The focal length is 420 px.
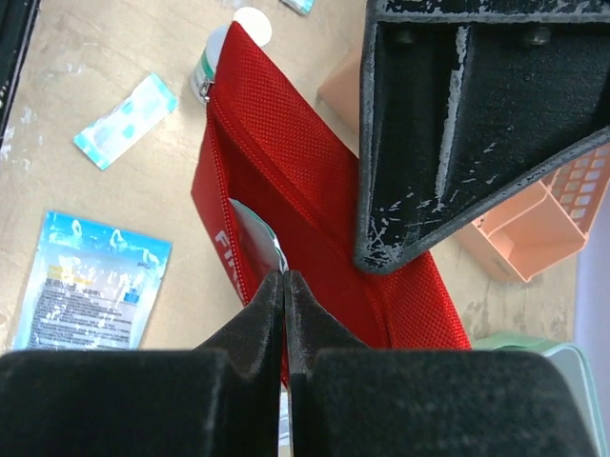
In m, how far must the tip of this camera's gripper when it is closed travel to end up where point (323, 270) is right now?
0.015

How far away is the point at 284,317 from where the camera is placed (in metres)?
0.104

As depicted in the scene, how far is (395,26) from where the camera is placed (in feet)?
0.344

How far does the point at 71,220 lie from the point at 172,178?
0.284 feet

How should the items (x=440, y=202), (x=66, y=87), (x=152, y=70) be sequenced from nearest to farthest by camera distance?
(x=440, y=202), (x=66, y=87), (x=152, y=70)

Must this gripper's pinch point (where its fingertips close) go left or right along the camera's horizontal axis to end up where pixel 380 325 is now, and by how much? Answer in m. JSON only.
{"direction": "right", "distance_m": 0.034}

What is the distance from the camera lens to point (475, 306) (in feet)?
1.652

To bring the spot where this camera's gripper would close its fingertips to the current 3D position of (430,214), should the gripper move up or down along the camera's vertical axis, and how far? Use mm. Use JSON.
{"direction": "up", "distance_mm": 22}

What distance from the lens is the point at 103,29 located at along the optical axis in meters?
0.334

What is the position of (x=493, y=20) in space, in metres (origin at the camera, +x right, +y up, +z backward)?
(0.042, 0.047, -0.094)

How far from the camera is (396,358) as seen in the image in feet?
0.113

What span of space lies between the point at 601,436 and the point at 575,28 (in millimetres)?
530

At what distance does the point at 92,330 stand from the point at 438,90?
291mm

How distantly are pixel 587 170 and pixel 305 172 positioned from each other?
527 mm

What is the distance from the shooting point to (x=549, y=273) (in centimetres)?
57.5

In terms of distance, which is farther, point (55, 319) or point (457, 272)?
point (457, 272)

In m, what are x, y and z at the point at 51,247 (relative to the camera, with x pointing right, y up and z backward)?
(-0.189, -0.014, -0.299)

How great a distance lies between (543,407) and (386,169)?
9.8 centimetres

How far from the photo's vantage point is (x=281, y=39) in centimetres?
41.0

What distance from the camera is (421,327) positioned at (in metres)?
0.138

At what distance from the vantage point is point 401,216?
128 mm

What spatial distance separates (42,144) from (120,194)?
6.7 centimetres

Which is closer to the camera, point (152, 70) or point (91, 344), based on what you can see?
point (91, 344)

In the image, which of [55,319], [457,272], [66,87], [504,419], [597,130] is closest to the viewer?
[504,419]

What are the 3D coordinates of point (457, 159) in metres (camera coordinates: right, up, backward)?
(0.042, 0.019, -0.116)

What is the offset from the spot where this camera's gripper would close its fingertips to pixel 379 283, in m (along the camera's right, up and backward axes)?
(0.033, -0.001, 0.007)

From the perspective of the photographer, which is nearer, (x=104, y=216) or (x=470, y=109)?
(x=470, y=109)
